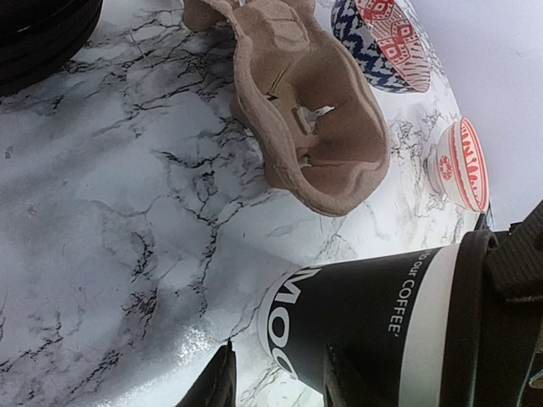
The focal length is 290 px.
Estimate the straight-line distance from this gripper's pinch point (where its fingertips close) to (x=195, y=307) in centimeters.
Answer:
5.5

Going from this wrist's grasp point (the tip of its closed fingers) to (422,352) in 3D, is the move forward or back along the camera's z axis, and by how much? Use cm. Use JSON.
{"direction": "back", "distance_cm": 2.5}

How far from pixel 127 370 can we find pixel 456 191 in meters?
0.324

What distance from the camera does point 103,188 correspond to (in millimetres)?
111

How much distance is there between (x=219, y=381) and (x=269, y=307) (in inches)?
3.13

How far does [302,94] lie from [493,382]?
0.612ft

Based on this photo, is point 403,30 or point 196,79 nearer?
point 196,79

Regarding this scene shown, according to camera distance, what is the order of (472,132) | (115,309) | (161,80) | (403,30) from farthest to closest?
(472,132) > (403,30) > (161,80) > (115,309)

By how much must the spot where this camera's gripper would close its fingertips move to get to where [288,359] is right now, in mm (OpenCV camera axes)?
(4, 20, 34)

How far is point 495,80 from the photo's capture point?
433mm

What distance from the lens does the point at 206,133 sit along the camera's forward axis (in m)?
0.145

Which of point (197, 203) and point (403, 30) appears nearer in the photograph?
point (197, 203)

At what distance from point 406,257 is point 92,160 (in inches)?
5.58

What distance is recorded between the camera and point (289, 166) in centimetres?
11.6

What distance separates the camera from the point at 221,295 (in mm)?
139

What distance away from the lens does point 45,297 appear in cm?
8.8

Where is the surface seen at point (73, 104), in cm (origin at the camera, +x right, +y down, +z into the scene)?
(-9.4, -4.8, 10.3)

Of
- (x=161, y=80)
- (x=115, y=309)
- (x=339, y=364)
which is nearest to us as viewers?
(x=339, y=364)

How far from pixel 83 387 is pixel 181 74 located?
0.540 ft

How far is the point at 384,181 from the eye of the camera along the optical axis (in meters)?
0.244

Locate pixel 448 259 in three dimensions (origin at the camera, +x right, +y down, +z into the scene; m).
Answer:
(0.060, 0.017, 0.087)

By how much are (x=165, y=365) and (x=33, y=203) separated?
0.310 feet

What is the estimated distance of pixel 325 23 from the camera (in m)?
0.228

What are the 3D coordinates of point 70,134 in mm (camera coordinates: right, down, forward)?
(-92, -34, 102)

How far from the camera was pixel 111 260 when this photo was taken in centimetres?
10.9

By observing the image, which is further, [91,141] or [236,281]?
[236,281]

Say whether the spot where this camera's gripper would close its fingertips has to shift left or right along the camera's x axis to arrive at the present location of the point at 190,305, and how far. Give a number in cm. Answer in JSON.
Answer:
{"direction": "left", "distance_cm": 4.2}
